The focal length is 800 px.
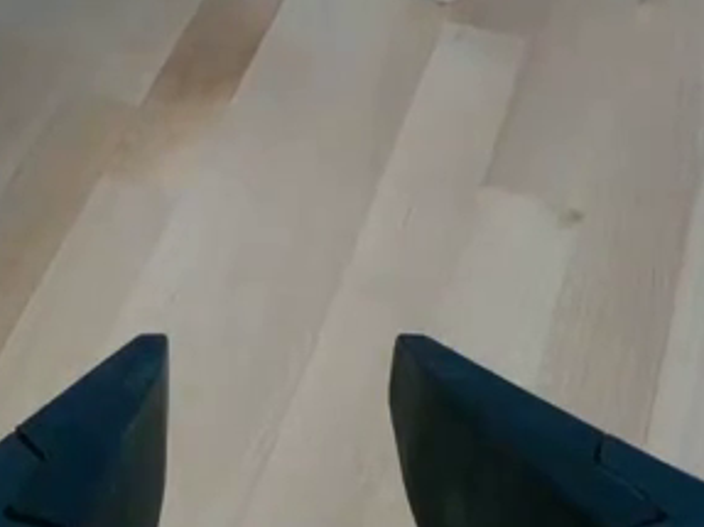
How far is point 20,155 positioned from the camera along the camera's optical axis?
0.416 meters

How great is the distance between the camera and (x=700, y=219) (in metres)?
0.405

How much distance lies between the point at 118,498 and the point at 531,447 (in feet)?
0.129

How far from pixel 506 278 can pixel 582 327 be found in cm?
3.9

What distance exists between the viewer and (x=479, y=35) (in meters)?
0.456

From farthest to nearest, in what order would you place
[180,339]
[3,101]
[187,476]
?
[3,101], [180,339], [187,476]

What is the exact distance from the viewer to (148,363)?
94mm

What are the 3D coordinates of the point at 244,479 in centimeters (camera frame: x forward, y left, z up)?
(34.0, 4.7, -9.3)

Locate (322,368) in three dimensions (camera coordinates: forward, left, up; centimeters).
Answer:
(36.5, 1.5, -4.8)

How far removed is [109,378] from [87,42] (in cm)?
41.5

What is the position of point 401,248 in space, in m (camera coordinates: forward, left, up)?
(0.393, -0.022, 0.007)

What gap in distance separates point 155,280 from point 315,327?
82 millimetres

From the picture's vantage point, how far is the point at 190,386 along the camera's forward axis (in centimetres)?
35.9

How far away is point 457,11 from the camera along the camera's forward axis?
0.465 m

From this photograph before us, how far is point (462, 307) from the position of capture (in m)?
0.380

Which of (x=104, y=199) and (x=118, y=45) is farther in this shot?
(x=118, y=45)

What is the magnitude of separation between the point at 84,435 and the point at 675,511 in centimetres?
5.1

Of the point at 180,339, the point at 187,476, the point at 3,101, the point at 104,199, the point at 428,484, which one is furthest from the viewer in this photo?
the point at 3,101

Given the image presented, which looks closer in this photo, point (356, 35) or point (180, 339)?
point (180, 339)

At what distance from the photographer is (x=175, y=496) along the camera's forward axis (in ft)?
1.102

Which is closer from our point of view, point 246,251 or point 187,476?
point 187,476

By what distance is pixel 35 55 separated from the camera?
44.9 cm

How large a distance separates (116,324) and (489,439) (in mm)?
319
